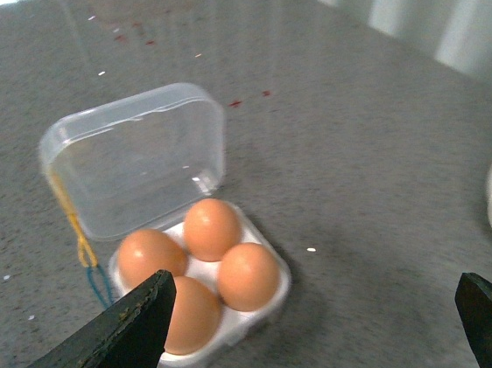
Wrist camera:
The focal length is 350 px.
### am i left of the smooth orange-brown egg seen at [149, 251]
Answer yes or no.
no

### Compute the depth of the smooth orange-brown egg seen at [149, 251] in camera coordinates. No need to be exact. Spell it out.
eight inches

